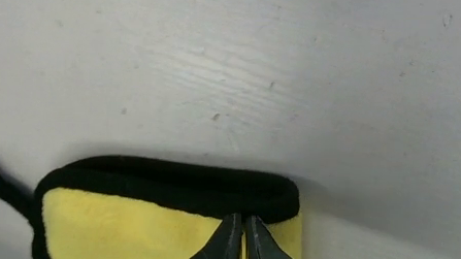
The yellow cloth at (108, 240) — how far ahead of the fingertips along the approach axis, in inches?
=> 0.6 in
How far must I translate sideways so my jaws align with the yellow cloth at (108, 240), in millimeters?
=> Left: 63 mm
